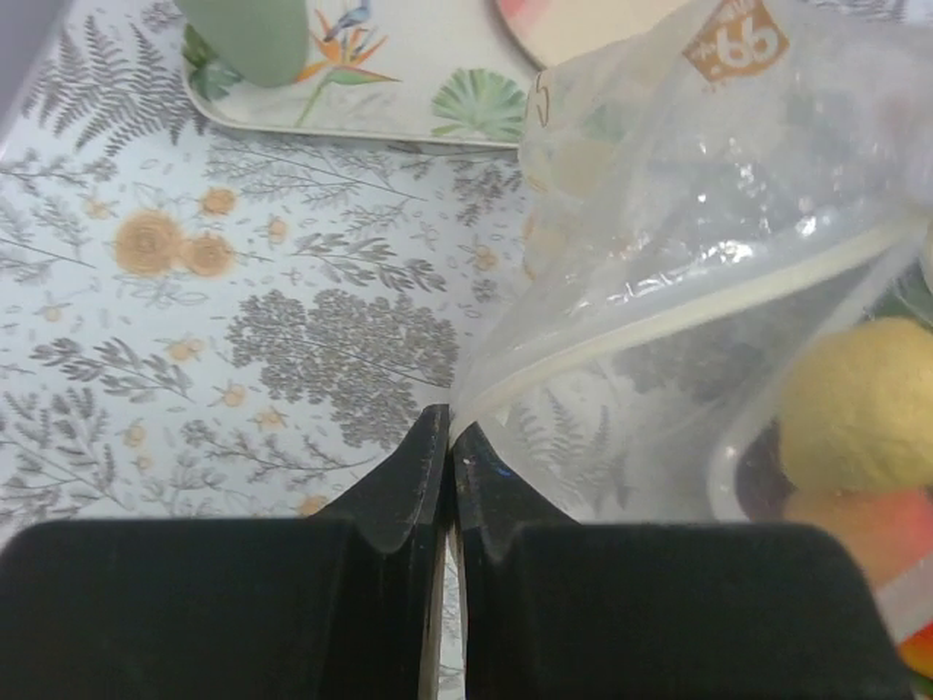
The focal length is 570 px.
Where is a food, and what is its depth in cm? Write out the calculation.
Pixel: (856, 397)
Edge pixels: (855, 328), (855, 490)
Size in pixels = 490 - 328 = 162 px
Real size: about 7.2 cm
Depth = focal length * real size / size in pixels = 570 * 7.2 / 162 = 25.3 cm
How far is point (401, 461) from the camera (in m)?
0.104
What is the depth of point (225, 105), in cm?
39.6
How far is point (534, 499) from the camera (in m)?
0.087
